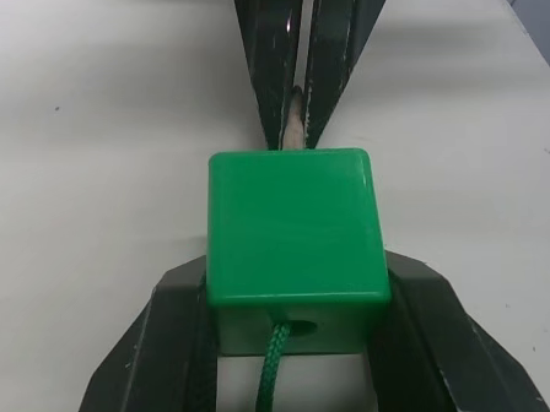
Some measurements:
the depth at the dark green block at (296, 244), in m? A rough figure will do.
0.08
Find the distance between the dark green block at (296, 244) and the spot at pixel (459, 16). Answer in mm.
117
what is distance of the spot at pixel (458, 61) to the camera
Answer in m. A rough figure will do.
0.14
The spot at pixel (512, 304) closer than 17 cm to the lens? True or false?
True.
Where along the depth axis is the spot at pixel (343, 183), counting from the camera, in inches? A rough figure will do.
3
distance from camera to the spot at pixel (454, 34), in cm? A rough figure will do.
15
